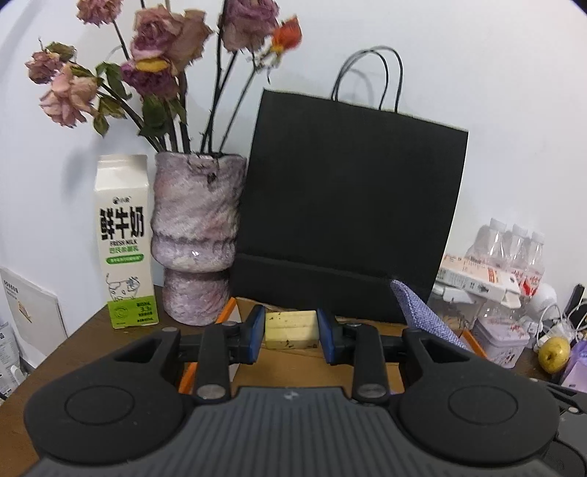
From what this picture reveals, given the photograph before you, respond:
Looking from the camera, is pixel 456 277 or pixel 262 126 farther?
pixel 456 277

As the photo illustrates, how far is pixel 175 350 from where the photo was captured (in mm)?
84

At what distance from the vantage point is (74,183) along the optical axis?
0.44 m

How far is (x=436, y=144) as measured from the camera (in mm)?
262

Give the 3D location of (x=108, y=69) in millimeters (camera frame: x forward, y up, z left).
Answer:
(235, 222, 233)

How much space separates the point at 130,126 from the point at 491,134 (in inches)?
24.87

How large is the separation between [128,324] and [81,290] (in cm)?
34.0

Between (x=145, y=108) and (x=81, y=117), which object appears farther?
(x=145, y=108)

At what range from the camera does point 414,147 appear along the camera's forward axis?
26.9 centimetres

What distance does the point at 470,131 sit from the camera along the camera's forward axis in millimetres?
351

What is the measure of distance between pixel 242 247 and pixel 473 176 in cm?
38.2

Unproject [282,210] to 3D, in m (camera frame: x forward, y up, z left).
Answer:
(0.309, 0.039, 0.011)

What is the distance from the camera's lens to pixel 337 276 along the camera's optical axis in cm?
32.2

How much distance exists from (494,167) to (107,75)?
1.971ft

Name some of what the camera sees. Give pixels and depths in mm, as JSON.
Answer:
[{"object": "open cardboard box", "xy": [312, 363], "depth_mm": 330}, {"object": "pale yellow block", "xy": [291, 329], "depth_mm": 134}, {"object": "brown wooden table", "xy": [73, 341], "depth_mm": 262}, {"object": "black paper bag", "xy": [349, 206], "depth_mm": 300}, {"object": "milk carton", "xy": [125, 242], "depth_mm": 291}]

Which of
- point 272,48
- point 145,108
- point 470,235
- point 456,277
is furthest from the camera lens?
point 470,235

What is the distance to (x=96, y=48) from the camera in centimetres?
34.5

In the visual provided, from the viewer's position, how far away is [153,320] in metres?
0.34
